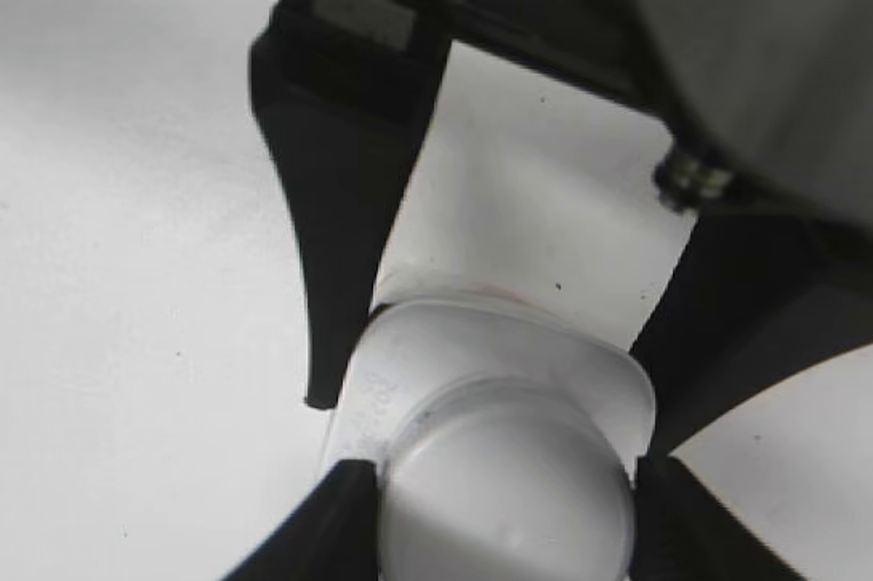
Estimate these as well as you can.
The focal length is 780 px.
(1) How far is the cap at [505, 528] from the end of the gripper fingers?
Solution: 0.004 meters
